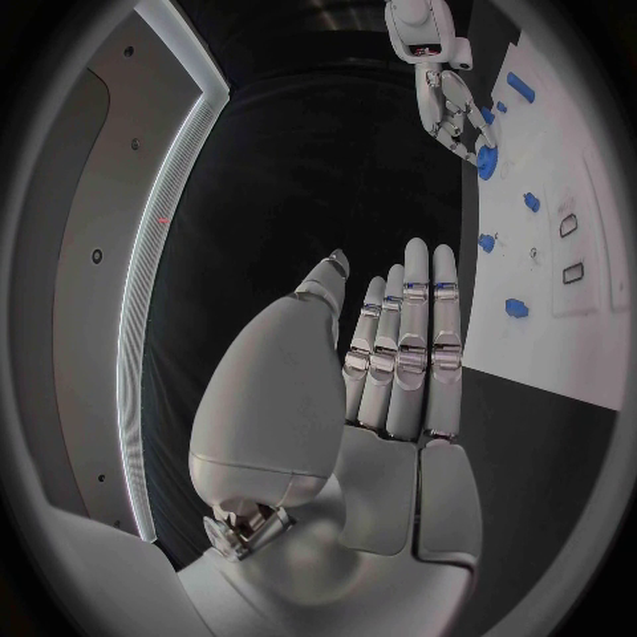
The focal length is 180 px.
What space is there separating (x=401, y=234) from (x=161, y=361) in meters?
1.415

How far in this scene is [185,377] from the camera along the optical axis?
0.774m

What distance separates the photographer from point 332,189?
0.653 metres

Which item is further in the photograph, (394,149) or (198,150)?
(198,150)

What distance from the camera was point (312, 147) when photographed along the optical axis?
0.710 m

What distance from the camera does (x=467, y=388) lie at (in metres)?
0.208

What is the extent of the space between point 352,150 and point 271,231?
1.498 feet

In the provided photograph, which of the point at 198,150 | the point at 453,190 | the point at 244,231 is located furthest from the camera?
the point at 198,150

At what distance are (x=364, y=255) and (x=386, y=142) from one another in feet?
1.478

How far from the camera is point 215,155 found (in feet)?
3.227

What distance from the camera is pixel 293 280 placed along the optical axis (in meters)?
0.659

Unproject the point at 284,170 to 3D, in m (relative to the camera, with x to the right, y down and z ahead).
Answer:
(-0.176, -0.569, 0.741)

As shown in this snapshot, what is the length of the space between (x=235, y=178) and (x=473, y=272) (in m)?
1.134

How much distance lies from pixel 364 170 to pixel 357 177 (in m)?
0.038

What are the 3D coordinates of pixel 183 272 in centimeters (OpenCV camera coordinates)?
(-83.1, -22.3, 88.8)

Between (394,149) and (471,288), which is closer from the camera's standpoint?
(471,288)

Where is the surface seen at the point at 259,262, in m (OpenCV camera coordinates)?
(-0.260, -0.191, 0.717)

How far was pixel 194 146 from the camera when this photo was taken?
40.89 inches

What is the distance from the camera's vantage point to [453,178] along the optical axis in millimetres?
561

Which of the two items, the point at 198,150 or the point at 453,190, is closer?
the point at 453,190

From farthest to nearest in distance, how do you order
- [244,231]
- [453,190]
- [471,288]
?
[244,231] → [453,190] → [471,288]

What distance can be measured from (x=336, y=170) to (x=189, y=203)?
43.00 inches

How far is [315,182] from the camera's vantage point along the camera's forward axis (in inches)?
26.78
